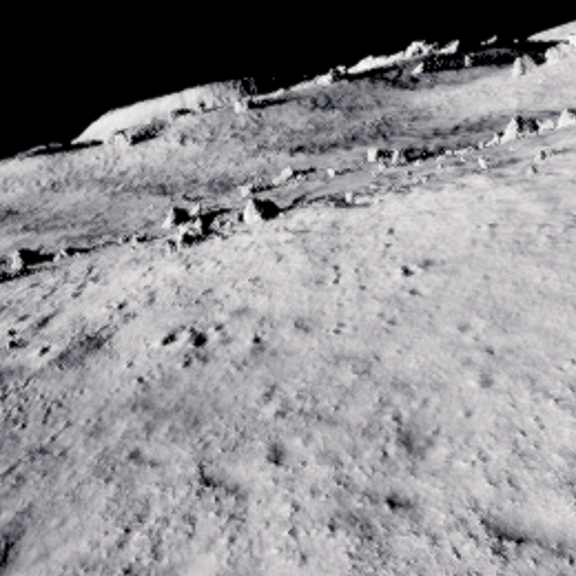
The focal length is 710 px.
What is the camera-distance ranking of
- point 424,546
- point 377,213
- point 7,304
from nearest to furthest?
1. point 424,546
2. point 377,213
3. point 7,304

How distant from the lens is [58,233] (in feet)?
196

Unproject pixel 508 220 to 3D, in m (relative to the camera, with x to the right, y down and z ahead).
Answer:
(5.21, -1.71, 18.73)

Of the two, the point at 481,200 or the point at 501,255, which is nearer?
the point at 501,255

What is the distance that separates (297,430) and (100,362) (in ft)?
25.1

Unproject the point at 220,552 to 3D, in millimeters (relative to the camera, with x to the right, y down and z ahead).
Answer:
(-886, 3227, 8864)

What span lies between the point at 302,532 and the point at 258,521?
0.69 meters

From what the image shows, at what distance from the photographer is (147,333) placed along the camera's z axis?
18.9 metres

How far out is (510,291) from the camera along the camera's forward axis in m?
14.5

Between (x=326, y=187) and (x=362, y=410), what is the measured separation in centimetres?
3574

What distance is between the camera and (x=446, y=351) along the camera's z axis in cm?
1284

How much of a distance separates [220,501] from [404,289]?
25.9 ft

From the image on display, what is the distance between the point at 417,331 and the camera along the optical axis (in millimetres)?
13989

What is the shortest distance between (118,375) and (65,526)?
614 cm

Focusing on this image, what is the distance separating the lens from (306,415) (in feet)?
39.0

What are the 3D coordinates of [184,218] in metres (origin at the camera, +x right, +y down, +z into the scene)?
(-7.12, -4.73, 47.23)

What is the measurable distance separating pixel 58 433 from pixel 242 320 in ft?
18.7

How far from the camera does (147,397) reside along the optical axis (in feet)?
46.9

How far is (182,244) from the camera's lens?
32184mm

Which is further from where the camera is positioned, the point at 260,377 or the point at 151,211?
the point at 151,211

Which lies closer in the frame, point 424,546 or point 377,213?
point 424,546

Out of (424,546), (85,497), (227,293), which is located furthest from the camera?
(227,293)

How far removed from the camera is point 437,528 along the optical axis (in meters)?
8.51
